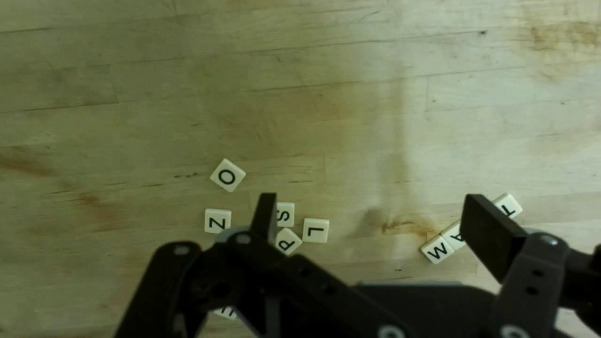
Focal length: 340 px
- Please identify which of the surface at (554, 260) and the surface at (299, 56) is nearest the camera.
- The surface at (554, 260) is closer.
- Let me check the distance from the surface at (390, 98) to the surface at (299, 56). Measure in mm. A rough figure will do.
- The distance is about 65 millimetres.
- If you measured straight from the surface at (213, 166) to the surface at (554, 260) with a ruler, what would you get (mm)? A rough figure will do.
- They're about 198 millimetres apart.
